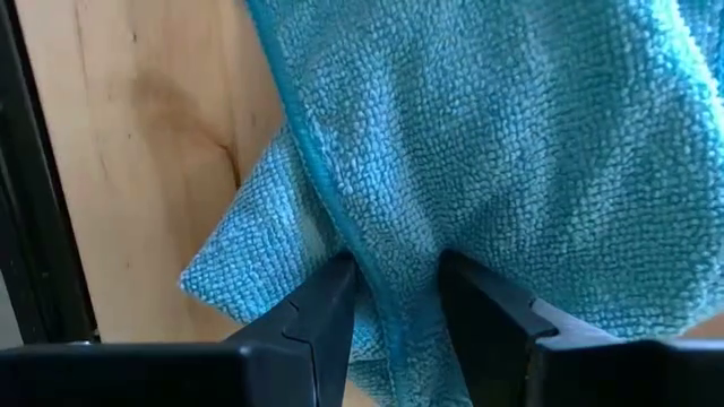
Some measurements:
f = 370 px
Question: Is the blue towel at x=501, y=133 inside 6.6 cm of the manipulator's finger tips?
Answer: Yes

